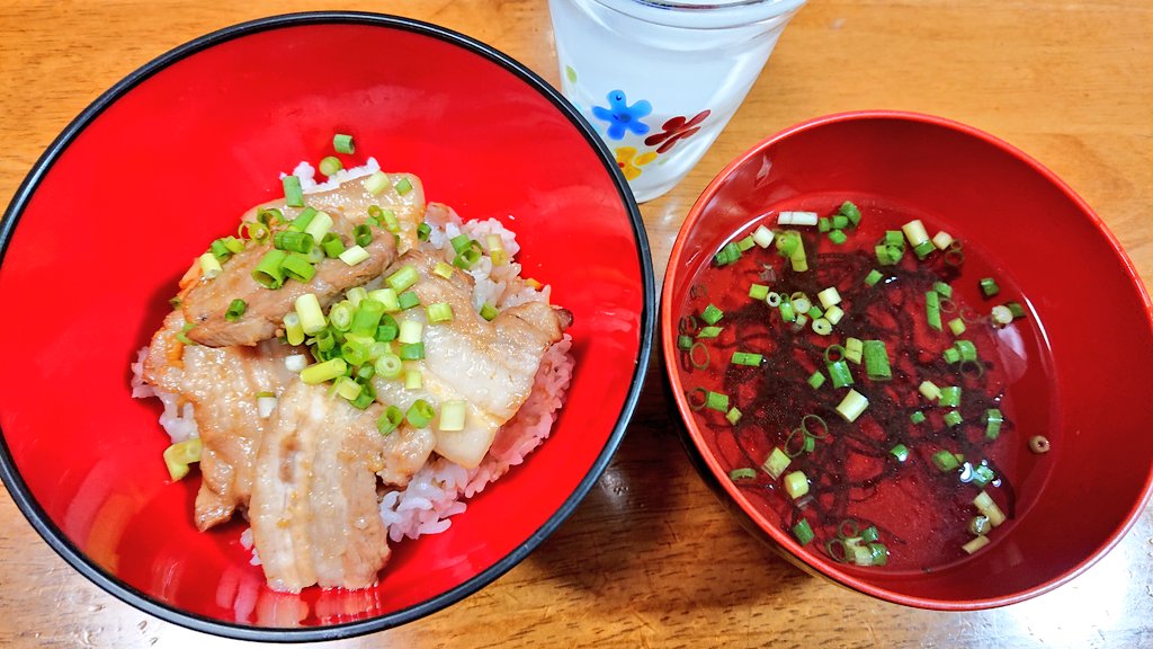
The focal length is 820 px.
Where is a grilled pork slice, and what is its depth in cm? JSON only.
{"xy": [325, 278], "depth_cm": 16.4}
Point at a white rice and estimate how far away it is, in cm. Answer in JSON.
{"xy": [436, 473], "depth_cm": 17.8}
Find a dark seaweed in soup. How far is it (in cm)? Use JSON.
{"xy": [891, 429], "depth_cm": 19.2}
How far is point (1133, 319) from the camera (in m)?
0.186
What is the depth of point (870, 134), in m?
0.197
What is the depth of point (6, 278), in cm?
15.4
